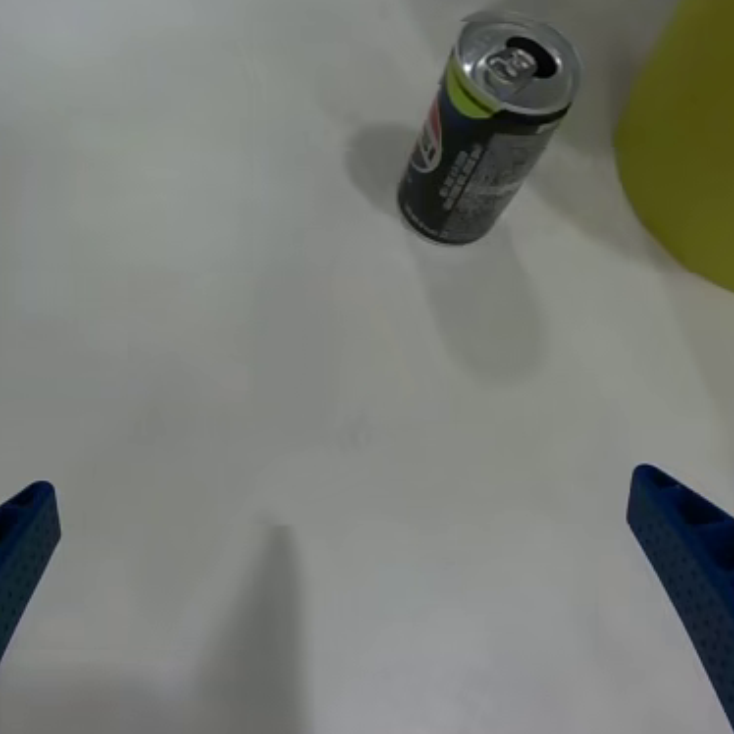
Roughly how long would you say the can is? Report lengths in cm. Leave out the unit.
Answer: 11
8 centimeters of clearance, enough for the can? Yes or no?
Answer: yes
